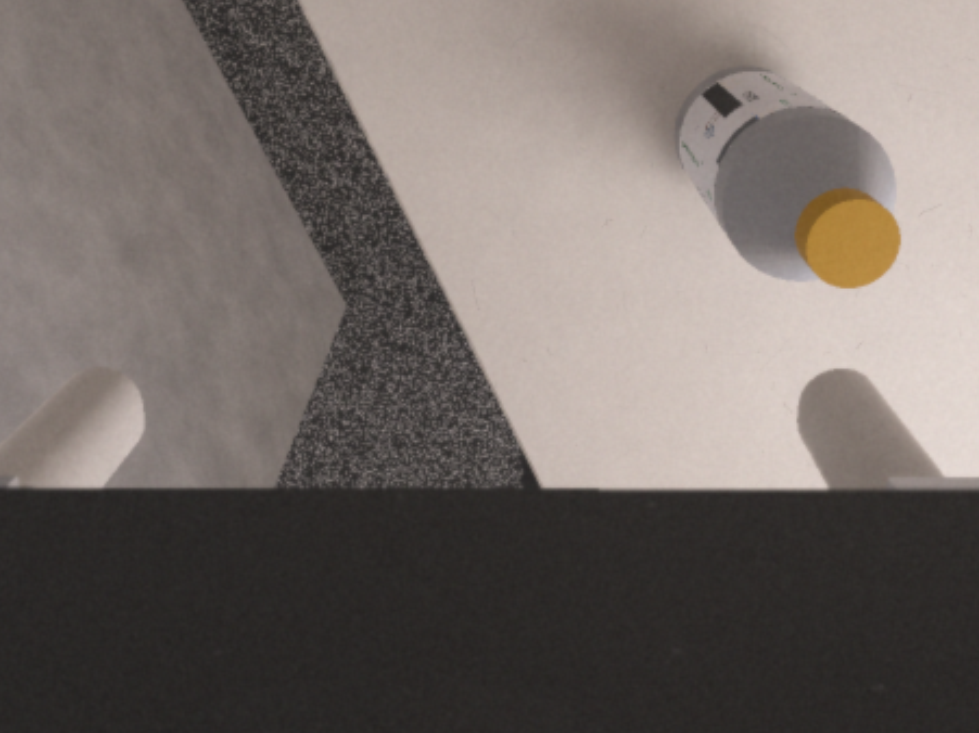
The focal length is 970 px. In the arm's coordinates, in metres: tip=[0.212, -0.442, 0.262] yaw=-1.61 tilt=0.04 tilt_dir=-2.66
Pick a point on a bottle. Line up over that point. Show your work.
Bottle: at (789, 178)
Going straight down, the gripper lands at: (494, 85)
Gap right in the image ≈ 0.101 m
Gap up in the image ≈ -0.009 m
Image right, in the arm's axes = (cos(yaw), sin(yaw)) = (cos(-1.61), sin(-1.61)) = (-0.039, -0.999)
Image up, in the arm's axes = (-sin(yaw), cos(yaw)) = (0.999, -0.039)
Move = gap right × image right + gap up × image up = 0.101 × (-0.039, -0.999) + (-0.009) × (0.999, -0.039) = (-0.013, -0.101) m
Target = tip + move = (0.212, -0.442) + (-0.013, -0.101) = (0.199, -0.543) m
Length of the move = √((-0.013)² + (-0.101)²) = 0.102 m
Lined up to begin with (within 0.02 m)? 0.102 ≥ 0.02, so no
